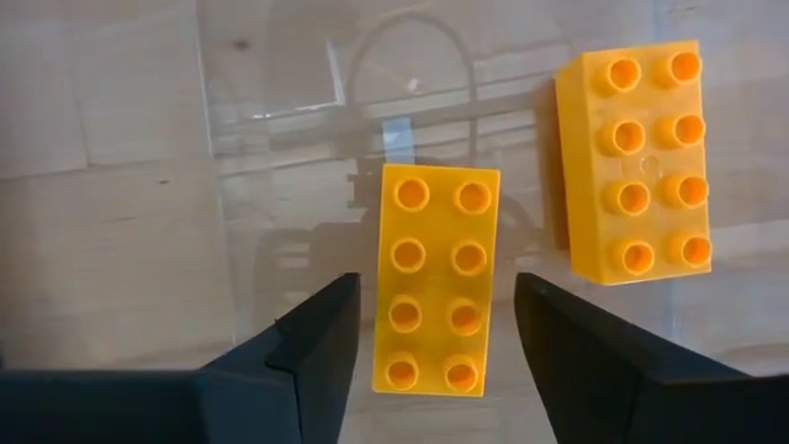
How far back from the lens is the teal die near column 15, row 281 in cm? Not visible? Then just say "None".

None

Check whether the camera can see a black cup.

Nope

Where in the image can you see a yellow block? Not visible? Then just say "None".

column 434, row 278

